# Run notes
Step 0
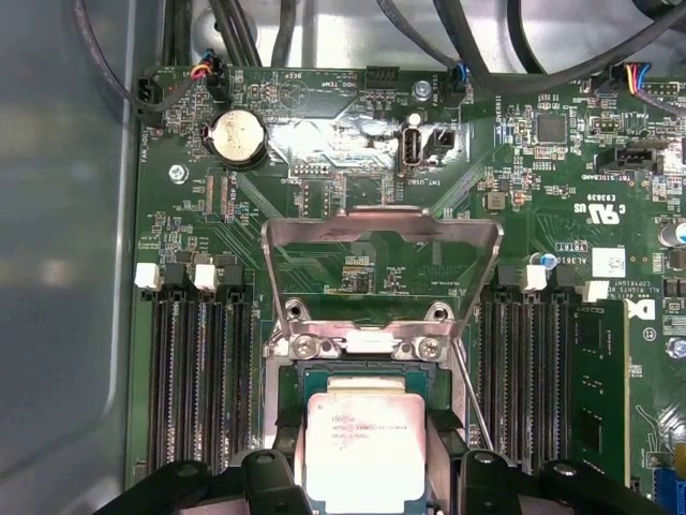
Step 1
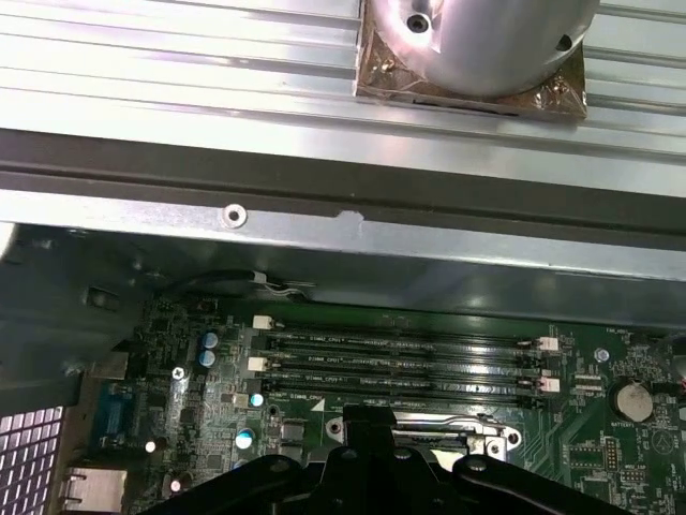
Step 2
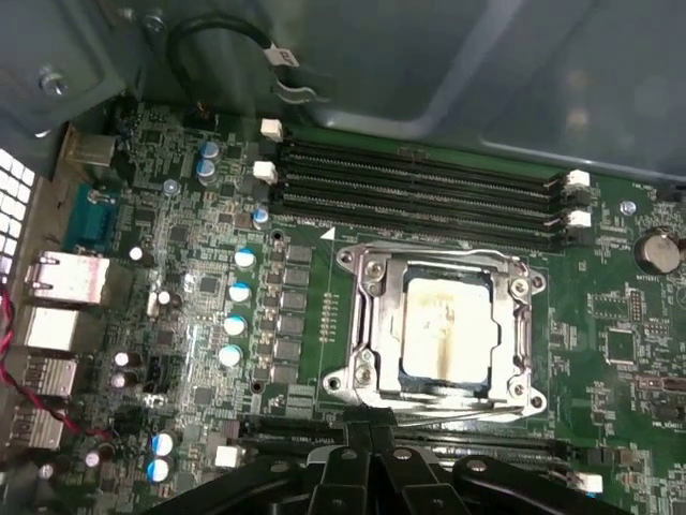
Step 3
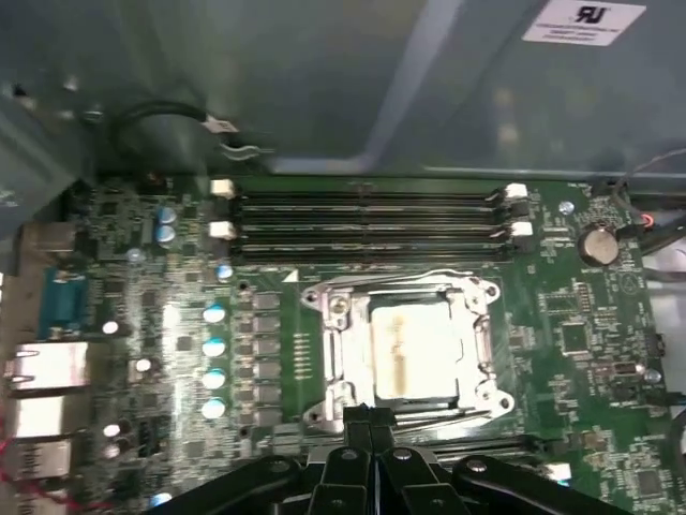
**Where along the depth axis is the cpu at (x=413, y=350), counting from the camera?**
Around 20.5 centimetres.

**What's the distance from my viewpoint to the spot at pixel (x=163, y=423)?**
Around 18.9 centimetres.

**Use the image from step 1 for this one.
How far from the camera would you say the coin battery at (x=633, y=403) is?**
Around 22.9 centimetres.

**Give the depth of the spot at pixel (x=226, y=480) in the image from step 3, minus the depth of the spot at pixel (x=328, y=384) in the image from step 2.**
-8.8 centimetres.

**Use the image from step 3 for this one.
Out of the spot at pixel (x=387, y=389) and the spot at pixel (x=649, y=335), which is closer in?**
The spot at pixel (x=387, y=389).

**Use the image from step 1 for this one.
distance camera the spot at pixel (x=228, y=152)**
Around 8.7 centimetres.

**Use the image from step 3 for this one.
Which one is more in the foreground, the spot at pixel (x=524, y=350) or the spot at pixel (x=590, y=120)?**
The spot at pixel (x=590, y=120).

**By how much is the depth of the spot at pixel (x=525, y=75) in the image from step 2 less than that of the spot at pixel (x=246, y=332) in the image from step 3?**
3.9 centimetres.

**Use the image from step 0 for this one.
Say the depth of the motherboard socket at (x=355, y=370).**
Around 15.8 centimetres.

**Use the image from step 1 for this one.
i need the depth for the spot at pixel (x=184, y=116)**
Around 26.6 centimetres.

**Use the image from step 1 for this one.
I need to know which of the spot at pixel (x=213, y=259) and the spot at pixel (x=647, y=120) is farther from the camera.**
The spot at pixel (x=647, y=120).

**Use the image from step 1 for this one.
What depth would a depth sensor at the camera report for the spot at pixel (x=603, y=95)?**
Around 30.2 centimetres.

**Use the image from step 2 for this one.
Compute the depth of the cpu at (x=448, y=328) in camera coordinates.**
Around 19.1 centimetres.

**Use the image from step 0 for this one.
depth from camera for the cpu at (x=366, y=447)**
Around 15.2 centimetres.

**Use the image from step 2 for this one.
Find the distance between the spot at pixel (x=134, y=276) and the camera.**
Around 18.3 centimetres.

